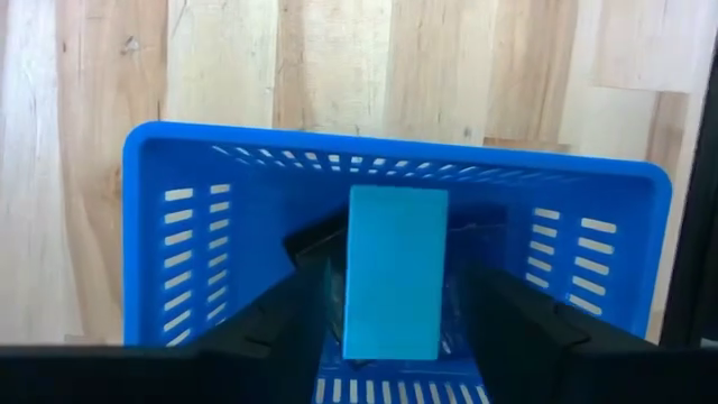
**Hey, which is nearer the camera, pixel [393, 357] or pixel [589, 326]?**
Pixel [589, 326].

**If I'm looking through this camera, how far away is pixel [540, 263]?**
0.153 m.

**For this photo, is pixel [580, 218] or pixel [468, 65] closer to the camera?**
Pixel [580, 218].

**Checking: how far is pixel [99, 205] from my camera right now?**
0.155 m.

